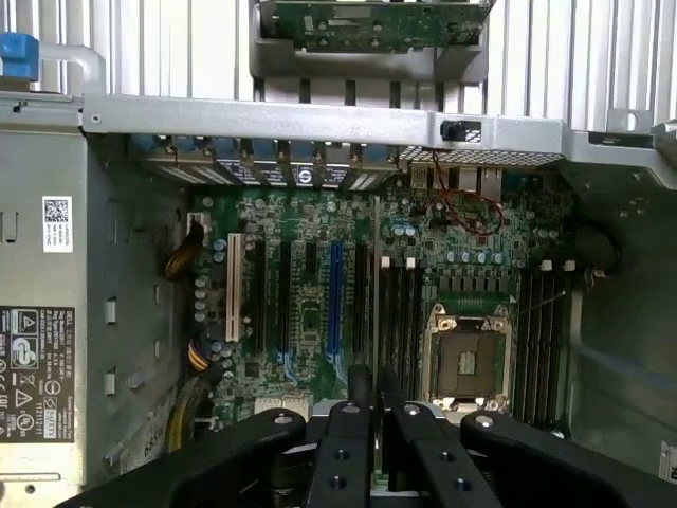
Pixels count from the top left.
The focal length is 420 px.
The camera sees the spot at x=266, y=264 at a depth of 34.0 centimeters.
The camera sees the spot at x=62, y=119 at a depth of 18.5 centimeters.
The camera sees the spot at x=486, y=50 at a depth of 36.5 centimeters.
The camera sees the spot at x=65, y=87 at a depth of 34.1 centimeters.
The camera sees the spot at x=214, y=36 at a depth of 35.0 centimeters.
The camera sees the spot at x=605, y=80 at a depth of 37.8 centimeters.
